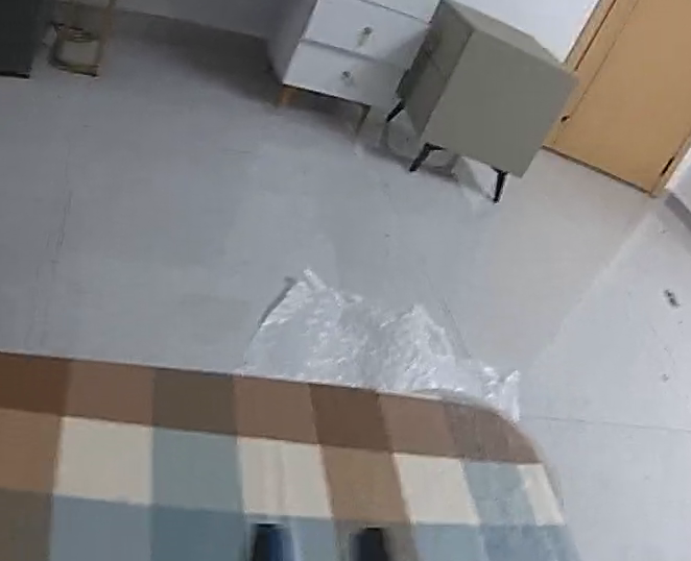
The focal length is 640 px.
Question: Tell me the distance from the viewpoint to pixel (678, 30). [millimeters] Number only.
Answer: 2454

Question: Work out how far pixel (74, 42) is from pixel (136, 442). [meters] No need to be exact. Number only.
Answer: 1.72

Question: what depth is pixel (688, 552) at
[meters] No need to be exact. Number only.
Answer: 1.08

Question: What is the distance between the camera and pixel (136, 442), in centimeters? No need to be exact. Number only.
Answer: 41

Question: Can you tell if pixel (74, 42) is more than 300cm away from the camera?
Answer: no

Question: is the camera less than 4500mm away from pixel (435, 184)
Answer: yes

